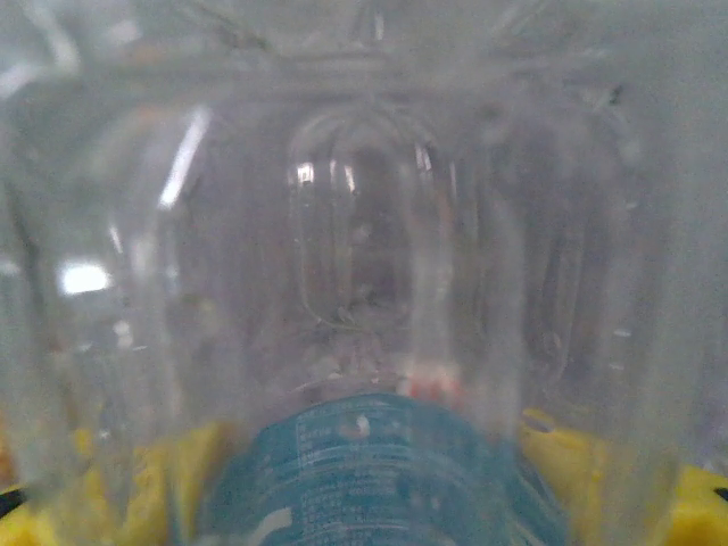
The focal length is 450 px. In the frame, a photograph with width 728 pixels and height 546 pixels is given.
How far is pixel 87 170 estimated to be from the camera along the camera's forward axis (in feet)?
1.593

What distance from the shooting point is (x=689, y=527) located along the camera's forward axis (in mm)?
55

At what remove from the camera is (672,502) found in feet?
0.192

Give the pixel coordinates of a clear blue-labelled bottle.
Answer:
(375, 466)
